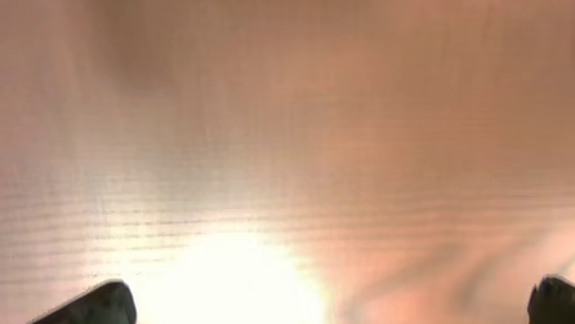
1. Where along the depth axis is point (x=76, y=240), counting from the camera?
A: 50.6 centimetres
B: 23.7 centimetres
B
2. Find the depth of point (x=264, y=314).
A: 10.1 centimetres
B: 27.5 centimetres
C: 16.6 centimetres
B
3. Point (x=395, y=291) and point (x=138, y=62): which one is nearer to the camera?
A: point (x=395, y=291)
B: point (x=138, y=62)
B
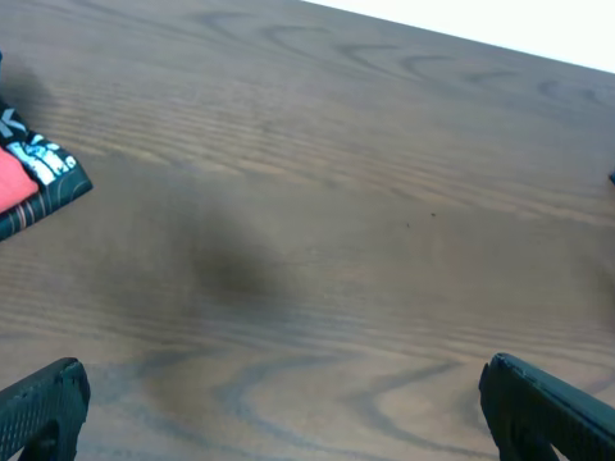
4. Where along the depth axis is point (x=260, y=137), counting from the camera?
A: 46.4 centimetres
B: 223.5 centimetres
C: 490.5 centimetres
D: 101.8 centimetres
A
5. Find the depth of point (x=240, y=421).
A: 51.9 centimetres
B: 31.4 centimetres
B
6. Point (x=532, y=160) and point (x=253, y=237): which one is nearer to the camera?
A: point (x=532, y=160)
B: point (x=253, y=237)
B
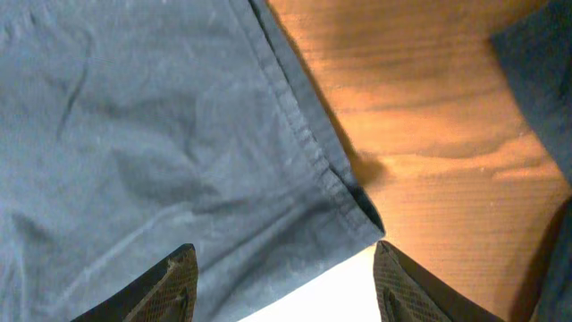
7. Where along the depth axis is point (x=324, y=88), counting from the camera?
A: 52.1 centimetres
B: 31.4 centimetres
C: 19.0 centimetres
C
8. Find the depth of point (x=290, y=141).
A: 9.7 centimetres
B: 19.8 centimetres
B
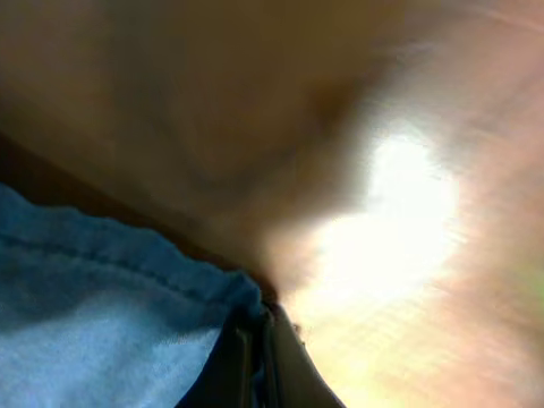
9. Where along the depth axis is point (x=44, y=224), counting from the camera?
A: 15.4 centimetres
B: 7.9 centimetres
B
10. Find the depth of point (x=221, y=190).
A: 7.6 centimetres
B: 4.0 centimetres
A
